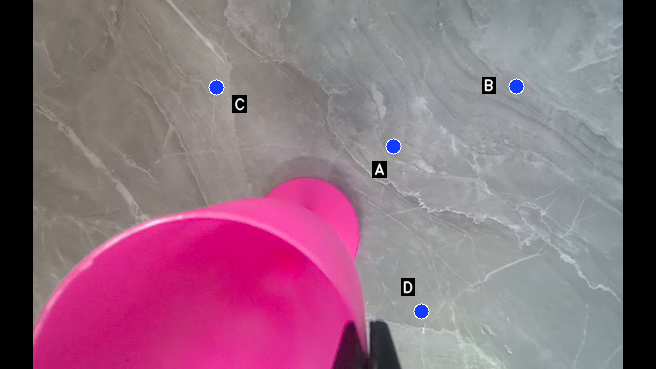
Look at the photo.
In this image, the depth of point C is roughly 275 millimetres.
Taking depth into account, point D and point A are 112 millimetres apart.
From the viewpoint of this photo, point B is 239 millimetres away.
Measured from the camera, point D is 254 millimetres away.
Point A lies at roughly 254 millimetres from the camera.
